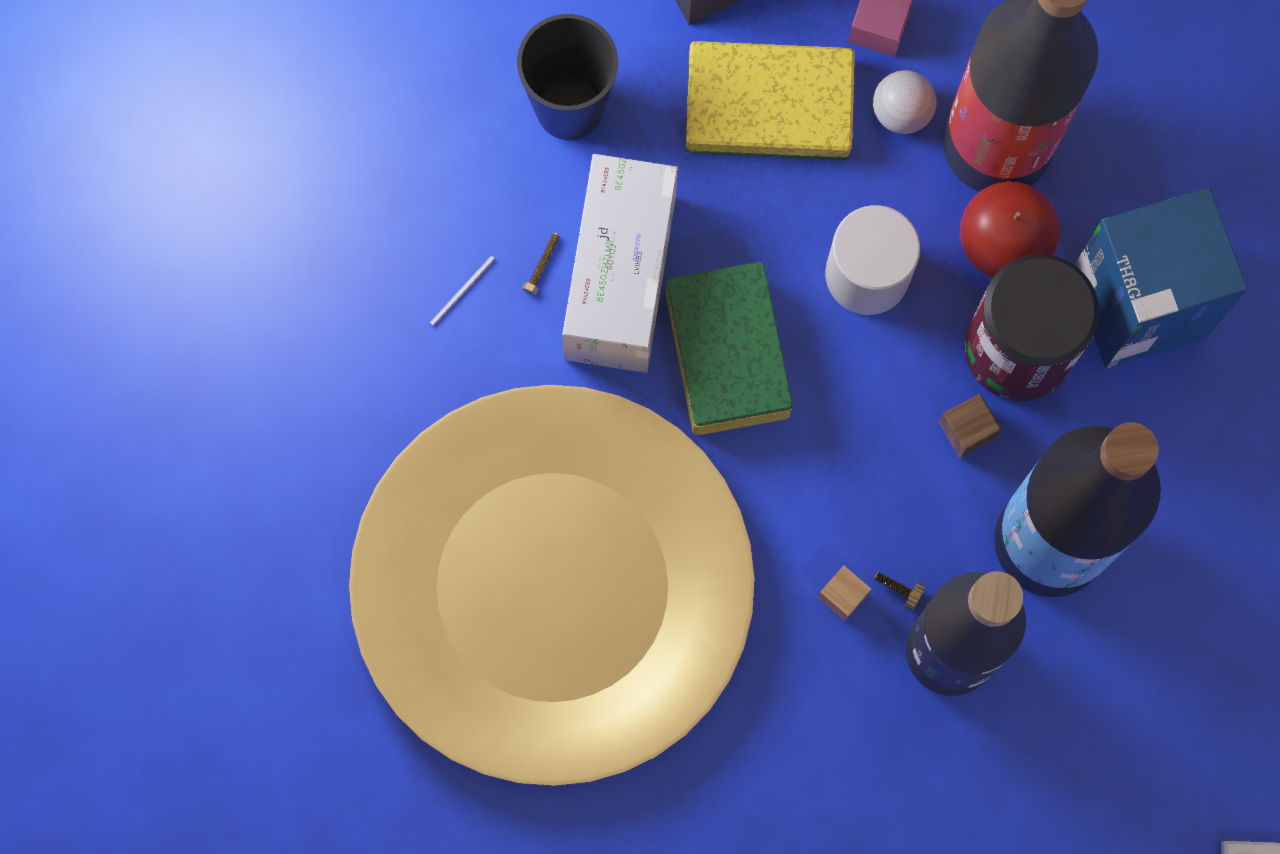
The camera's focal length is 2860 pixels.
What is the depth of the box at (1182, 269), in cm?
194.6
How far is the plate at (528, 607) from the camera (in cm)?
188.0
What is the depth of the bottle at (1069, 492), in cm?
169.7
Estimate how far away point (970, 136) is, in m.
1.872
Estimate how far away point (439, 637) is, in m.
1.878
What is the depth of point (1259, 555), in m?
1.901
